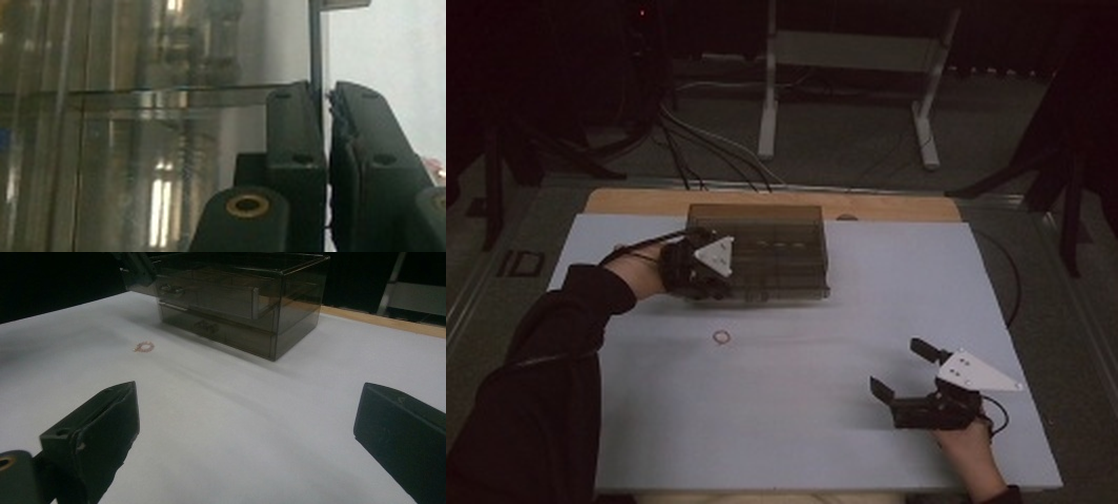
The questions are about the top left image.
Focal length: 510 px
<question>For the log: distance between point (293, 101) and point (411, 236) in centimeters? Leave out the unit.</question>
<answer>4.2</answer>
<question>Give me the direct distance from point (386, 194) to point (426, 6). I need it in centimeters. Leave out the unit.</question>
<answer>13.5</answer>
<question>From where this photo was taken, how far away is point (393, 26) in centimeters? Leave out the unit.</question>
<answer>19.0</answer>
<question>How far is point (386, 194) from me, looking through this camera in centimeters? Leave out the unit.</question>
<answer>7.7</answer>
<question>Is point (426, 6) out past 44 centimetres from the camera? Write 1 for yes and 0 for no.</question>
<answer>0</answer>
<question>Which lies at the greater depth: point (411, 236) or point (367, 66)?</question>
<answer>point (367, 66)</answer>
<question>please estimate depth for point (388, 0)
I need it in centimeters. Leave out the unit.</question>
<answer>19.2</answer>
